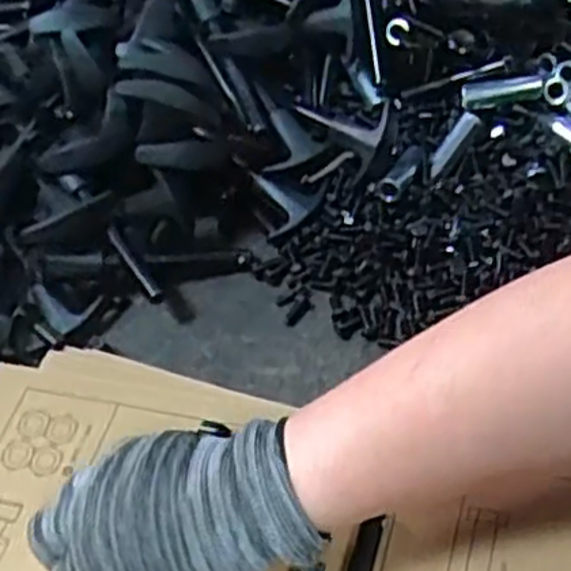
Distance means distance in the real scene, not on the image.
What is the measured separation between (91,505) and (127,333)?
0.197m

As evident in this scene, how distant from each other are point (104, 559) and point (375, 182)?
28.7cm

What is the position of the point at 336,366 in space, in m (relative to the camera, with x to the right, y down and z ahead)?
(0.031, 0.048, 0.497)

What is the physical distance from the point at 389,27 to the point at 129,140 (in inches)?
7.38

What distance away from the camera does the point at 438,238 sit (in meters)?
0.511

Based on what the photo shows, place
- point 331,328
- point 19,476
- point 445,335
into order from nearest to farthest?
point 445,335
point 19,476
point 331,328

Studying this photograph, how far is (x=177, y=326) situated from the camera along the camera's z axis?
539 mm

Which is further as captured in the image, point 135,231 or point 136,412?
point 135,231

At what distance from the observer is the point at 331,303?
0.519 m

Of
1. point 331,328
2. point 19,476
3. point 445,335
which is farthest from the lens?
point 331,328

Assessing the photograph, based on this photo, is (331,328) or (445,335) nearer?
(445,335)

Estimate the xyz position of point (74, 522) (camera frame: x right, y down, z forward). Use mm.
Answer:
(-86, 98, 356)

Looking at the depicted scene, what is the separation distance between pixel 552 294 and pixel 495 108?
0.252 m

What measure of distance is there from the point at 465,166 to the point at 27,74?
0.329 m

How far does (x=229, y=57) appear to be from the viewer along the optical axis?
0.562 meters

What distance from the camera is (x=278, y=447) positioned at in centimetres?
34.4

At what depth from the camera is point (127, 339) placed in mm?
539

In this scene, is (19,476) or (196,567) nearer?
(196,567)

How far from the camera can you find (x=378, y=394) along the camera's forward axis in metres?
0.331

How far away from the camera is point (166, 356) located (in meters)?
0.525

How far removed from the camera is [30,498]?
45.1cm

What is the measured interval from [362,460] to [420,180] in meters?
0.267

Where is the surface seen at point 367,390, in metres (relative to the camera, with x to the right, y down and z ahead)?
(0.034, 0.043, 0.337)
